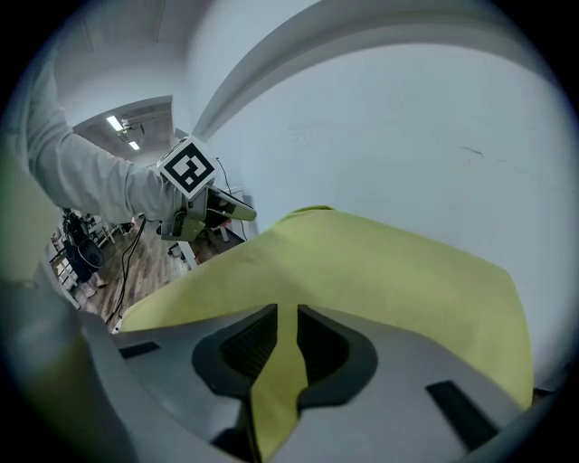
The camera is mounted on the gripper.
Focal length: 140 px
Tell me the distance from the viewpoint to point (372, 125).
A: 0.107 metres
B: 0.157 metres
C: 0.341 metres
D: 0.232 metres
C
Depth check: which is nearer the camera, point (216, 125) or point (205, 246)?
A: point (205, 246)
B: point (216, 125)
B
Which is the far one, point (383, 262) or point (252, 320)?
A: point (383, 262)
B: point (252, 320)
A
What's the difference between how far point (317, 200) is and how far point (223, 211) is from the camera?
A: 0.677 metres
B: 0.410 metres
B
